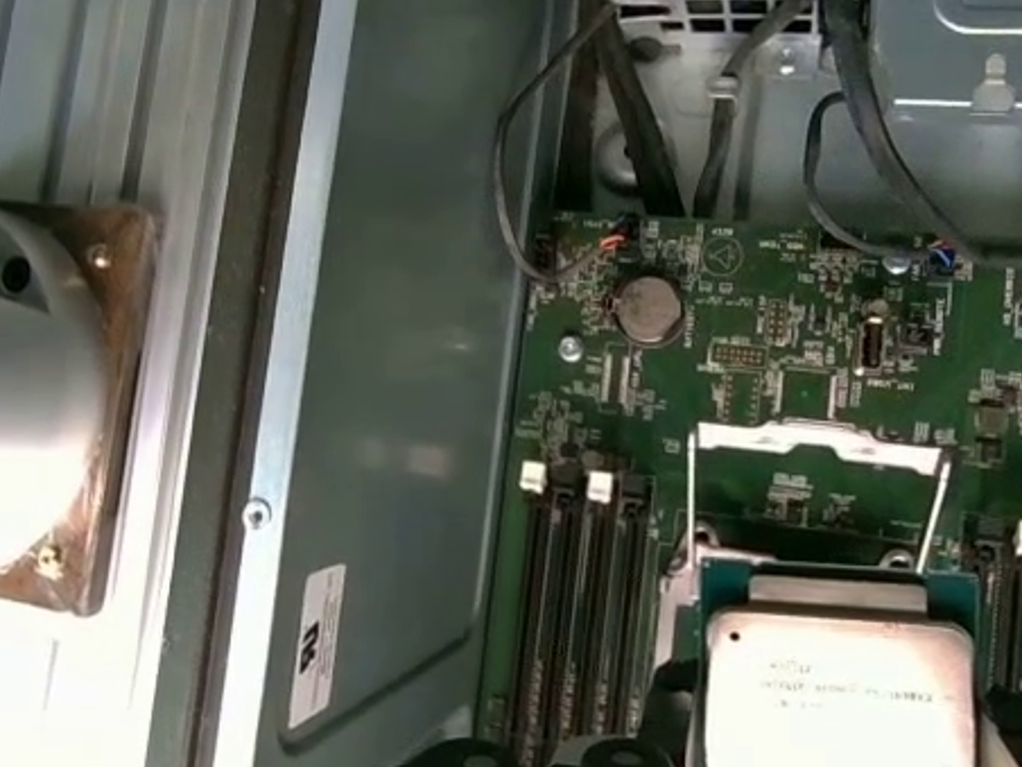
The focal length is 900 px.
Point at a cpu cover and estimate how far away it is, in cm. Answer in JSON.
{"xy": [819, 431], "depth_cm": 26.0}
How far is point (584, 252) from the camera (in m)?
0.282
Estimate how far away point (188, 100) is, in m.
0.342
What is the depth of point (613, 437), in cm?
27.4
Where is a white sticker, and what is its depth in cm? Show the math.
Pixel: (322, 639)
Endpoints: (306, 720), (328, 566)
Apparent size = √((328 - 306)² + (720 - 566)²) = 156 px
True size ≈ 2.9 cm
Distance from the camera = focal length · true size / apparent size = 900 · 2.9 / 156 = 16.7 cm
